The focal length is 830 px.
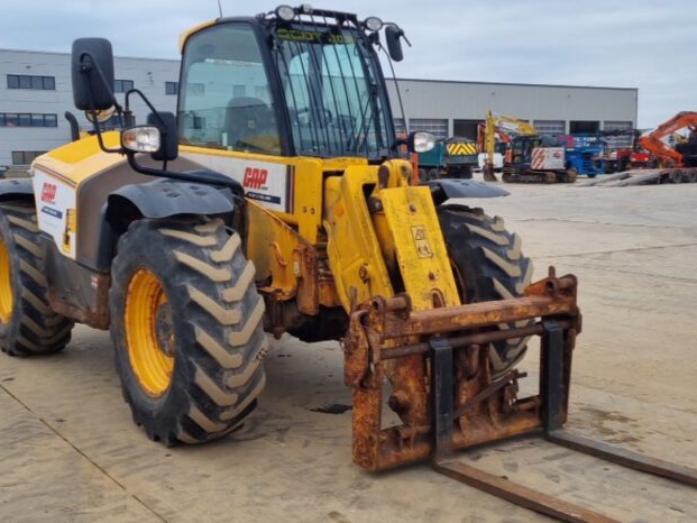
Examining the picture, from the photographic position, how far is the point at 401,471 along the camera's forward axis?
163 inches

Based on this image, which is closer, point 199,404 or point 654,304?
point 199,404

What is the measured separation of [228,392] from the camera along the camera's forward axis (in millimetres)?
4148

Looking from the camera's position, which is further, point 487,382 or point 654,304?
point 654,304

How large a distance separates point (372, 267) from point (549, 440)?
4.45ft

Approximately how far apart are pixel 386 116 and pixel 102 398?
2629 millimetres

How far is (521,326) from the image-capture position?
4724mm

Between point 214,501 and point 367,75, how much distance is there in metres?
2.88

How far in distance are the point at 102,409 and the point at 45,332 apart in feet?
4.82

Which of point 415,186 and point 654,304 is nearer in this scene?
point 415,186

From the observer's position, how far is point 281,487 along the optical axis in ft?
13.1

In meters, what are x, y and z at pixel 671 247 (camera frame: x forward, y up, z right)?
(13.27, 0.23, 5.19)

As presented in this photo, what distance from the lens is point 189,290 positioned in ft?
13.6

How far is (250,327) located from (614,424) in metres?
2.29

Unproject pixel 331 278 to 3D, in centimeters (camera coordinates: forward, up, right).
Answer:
(476, -10, -10)

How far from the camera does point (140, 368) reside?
4.83m

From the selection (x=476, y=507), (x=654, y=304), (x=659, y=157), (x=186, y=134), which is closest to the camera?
(x=476, y=507)

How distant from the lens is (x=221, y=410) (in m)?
4.20

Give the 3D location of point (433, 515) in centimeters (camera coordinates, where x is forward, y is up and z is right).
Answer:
(365, -112, 37)

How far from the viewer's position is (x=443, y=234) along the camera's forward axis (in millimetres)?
5152

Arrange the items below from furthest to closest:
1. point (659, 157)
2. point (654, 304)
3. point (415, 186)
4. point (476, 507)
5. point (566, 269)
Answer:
point (659, 157), point (566, 269), point (654, 304), point (415, 186), point (476, 507)

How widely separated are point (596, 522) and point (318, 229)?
7.20 feet

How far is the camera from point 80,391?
18.7ft
